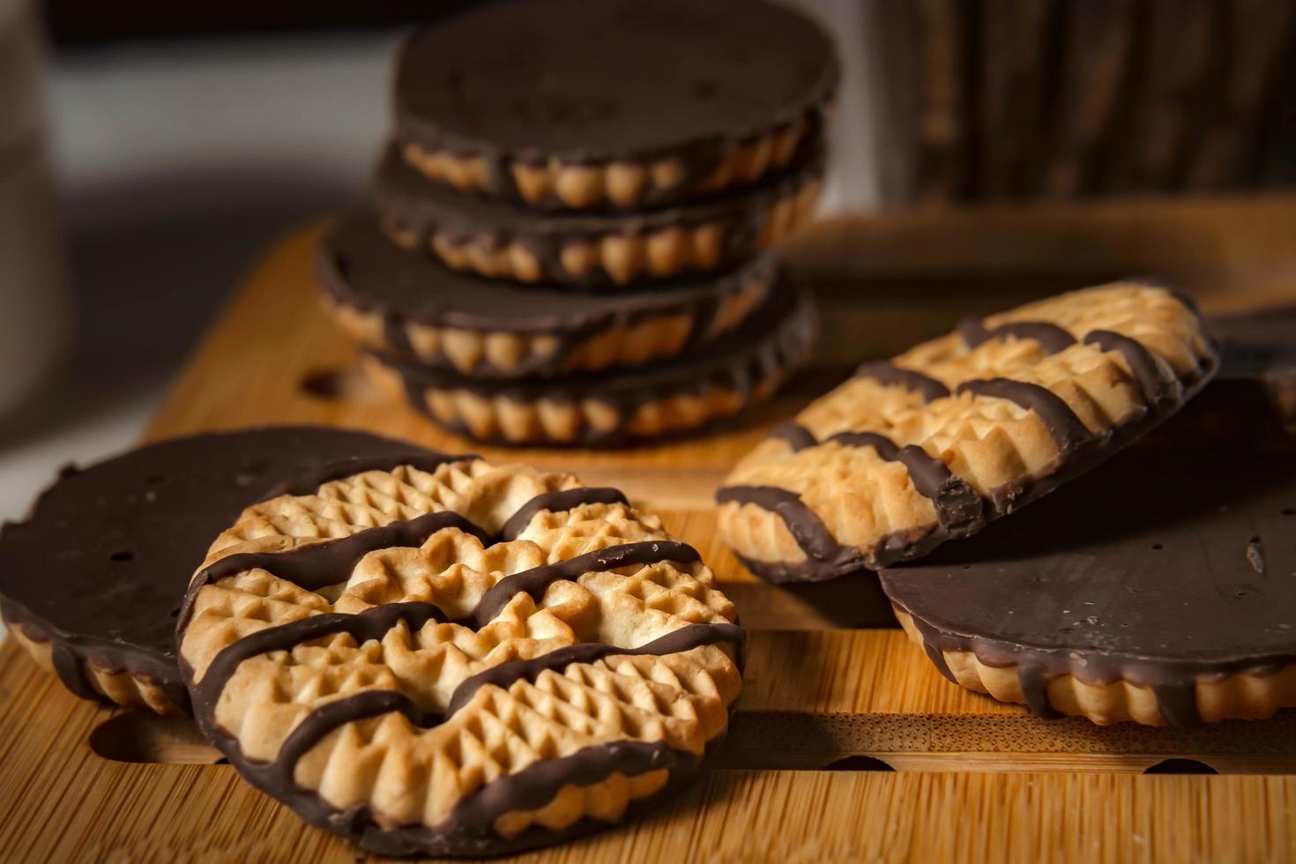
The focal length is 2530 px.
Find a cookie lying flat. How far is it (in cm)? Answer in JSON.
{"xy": [458, 656], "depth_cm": 27.7}
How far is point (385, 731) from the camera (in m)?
0.27
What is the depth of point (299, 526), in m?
0.30
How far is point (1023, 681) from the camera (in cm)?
28.5
